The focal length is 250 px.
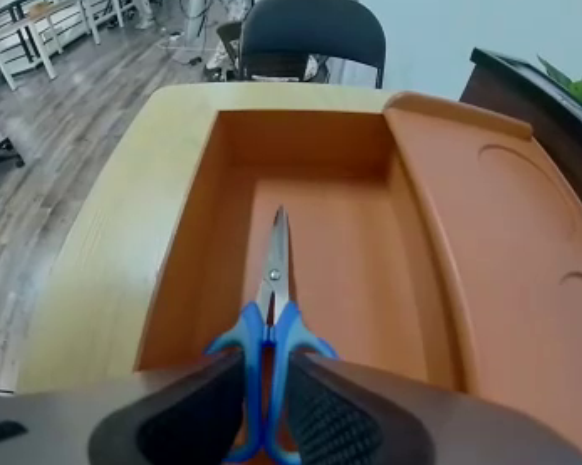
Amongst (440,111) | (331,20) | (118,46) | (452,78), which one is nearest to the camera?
(440,111)

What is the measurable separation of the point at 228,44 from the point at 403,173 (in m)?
1.180

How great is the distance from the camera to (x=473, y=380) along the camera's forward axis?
77 millimetres

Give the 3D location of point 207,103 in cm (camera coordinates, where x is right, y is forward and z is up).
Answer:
(-10.5, 28.8, 16.6)

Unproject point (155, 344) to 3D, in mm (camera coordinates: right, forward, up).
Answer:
(-55, 89, -46)

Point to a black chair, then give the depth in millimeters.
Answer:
(312, 27), 639 millimeters

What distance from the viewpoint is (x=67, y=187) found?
1.055 m

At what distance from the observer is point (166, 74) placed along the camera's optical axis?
1774 mm

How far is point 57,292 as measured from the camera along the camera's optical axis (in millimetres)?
137

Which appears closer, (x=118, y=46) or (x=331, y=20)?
(x=331, y=20)

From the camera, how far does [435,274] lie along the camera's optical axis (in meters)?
0.130

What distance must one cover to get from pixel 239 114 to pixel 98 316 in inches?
6.75

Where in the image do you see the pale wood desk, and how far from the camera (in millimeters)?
[114,256], 160 millimeters

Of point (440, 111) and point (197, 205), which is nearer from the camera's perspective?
point (197, 205)

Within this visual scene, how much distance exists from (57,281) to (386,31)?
132.2 centimetres

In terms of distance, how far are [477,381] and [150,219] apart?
0.721 ft

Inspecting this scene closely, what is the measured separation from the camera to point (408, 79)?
786 millimetres

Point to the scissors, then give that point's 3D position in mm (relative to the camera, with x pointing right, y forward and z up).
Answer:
[274,279], at (-9, 142, -27)

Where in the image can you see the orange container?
(396, 256)

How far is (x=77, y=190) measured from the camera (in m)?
1.049

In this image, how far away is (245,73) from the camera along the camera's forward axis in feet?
2.524
